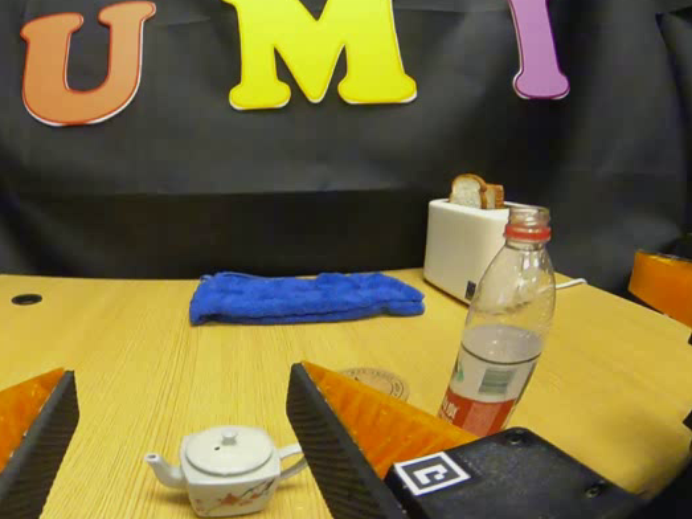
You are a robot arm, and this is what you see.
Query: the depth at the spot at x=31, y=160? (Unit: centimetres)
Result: 61.4
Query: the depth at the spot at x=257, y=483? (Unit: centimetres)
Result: 21.4
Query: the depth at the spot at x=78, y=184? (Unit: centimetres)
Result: 64.3
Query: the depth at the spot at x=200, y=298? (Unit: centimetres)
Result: 60.1
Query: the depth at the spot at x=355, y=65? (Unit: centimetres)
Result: 68.4
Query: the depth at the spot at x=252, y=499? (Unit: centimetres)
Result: 22.2
